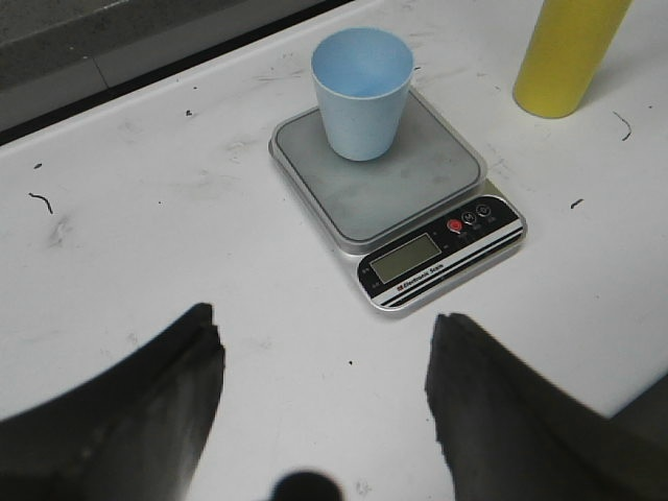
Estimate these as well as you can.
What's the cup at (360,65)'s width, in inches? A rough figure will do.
Probably around 3 in.

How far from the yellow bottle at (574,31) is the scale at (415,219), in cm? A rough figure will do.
About 20 cm apart.

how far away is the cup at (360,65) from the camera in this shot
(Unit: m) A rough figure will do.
It's 0.40 m away.

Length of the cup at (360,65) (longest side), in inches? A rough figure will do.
It comes to about 4 in.

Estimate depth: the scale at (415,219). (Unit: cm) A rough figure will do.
Looks like 40 cm.

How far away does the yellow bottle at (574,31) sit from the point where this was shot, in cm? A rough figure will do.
Close to 42 cm.

